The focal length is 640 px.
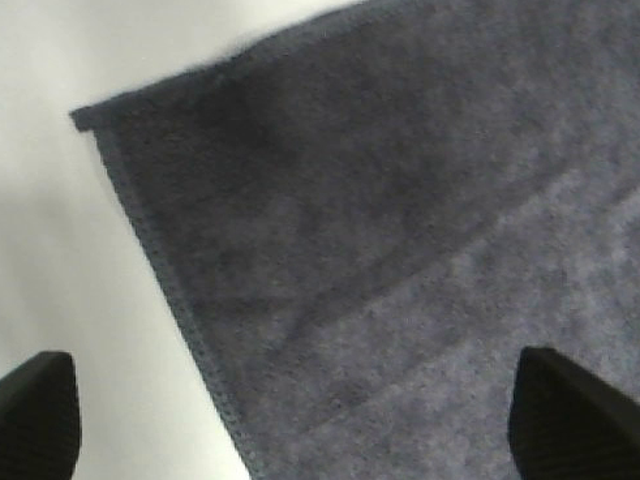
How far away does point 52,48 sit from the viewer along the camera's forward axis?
0.164 meters

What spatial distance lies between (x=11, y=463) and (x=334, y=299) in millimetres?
120

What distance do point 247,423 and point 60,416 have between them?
9.8 centimetres

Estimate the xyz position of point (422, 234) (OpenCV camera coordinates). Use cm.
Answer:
(3.3, -0.2, 20.7)

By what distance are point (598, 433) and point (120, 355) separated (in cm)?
13.3

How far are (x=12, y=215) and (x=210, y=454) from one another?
9.2 cm

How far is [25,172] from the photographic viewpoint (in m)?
0.168

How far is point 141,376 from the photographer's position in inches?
7.40

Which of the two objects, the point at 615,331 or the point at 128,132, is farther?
the point at 615,331

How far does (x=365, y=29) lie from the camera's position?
0.188m

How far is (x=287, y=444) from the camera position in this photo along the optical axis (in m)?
0.206

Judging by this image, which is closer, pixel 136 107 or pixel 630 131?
pixel 136 107

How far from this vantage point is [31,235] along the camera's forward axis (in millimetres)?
171

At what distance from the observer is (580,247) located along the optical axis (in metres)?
0.226

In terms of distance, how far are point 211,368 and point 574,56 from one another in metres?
0.151

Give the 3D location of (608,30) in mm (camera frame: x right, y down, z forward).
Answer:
(93, -68, 213)

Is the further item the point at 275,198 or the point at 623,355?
the point at 623,355

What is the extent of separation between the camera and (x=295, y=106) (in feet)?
0.611

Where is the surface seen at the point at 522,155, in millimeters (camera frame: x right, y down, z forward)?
(66, -27, 212)

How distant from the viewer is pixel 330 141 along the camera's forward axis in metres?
0.192

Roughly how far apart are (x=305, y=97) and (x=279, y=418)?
99mm
